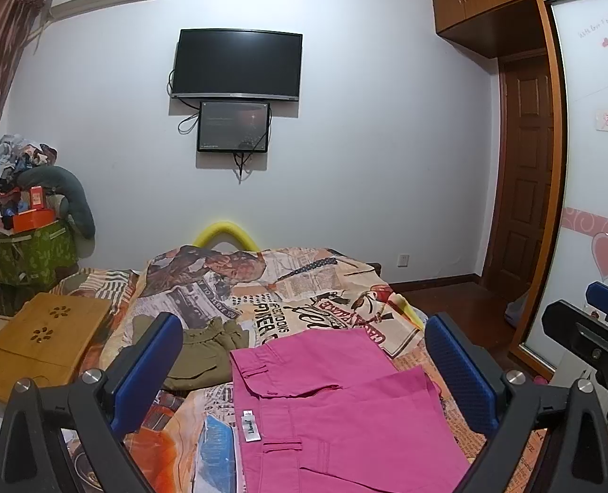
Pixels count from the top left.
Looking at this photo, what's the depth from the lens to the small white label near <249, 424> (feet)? 1.1 feet
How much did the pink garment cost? I can't tell its price from the photo.
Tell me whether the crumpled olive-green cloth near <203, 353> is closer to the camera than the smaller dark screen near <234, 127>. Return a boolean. true
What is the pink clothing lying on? It is lying on a bed with a patterned cover.
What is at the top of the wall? A flat-screen television
